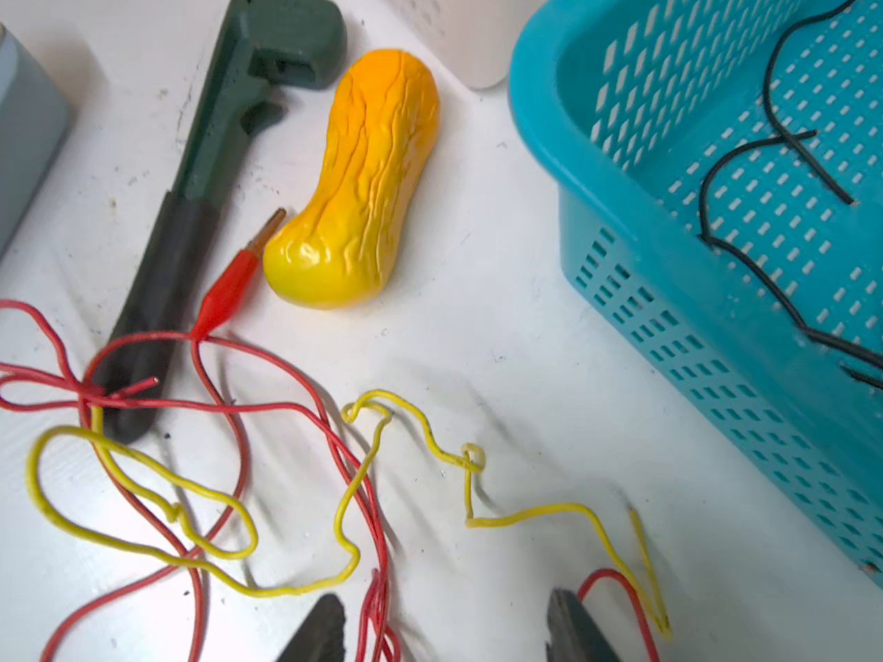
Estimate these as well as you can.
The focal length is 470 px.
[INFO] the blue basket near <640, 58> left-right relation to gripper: right
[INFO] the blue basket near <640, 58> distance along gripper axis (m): 0.128
